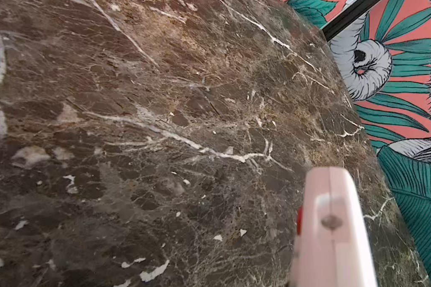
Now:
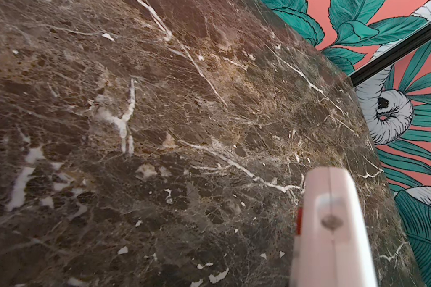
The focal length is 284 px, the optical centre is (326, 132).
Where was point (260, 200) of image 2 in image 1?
[211, 174]
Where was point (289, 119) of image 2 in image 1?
[247, 78]
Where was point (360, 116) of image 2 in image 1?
[335, 72]
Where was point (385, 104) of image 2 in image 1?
[362, 56]
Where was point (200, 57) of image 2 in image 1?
[114, 6]
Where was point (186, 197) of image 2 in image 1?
[100, 182]
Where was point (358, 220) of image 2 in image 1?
on the gripper
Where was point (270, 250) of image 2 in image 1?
[226, 230]
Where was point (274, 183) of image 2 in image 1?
[230, 153]
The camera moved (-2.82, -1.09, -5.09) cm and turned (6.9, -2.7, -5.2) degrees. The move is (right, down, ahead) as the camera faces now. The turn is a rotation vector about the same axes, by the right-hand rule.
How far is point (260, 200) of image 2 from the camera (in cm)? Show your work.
Same point in image 1: (211, 174)
Lens distortion: small, but non-square pixels can throw off triangulation
Depth by eye ≈ 32.7 cm
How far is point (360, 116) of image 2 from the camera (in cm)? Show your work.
Same point in image 1: (335, 72)
Lens distortion: small
With the camera's turn undone = (335, 72) rotated by (-6.9, 2.7, 5.2) degrees = (352, 108)
Parallax in x = 352 - 360 = -8 px, too small to triangulate
Depth by eye ≈ 79.4 cm
